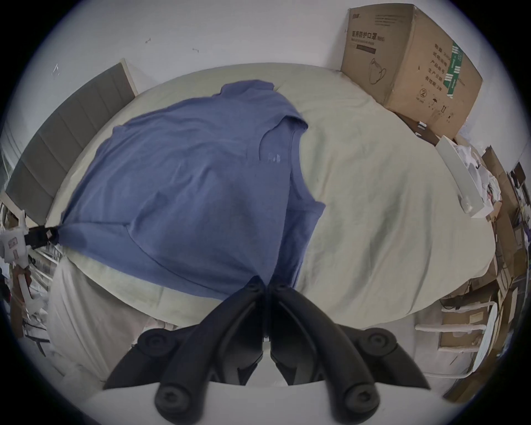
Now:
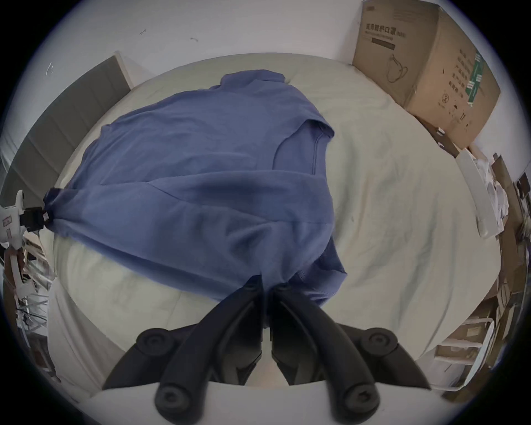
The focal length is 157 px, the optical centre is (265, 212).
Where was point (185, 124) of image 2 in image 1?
[195, 125]
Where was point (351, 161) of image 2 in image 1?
[320, 146]
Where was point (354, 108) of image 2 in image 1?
[332, 107]
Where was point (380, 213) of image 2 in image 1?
[343, 180]
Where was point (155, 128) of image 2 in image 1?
[170, 129]
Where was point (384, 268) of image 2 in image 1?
[347, 218]
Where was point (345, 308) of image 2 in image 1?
[314, 244]
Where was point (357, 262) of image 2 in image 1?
[322, 211]
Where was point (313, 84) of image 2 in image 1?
[298, 90]
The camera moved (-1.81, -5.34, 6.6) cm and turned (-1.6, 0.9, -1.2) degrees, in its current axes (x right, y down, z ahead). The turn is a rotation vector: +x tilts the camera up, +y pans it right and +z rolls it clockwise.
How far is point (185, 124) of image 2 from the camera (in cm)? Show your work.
Same point in image 1: (195, 125)
Lens distortion: too large to triangulate
Estimated depth ≈ 22.3 cm
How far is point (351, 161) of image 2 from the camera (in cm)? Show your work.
Same point in image 1: (320, 146)
Lens distortion: too large to triangulate
Estimated depth ≈ 18.1 cm
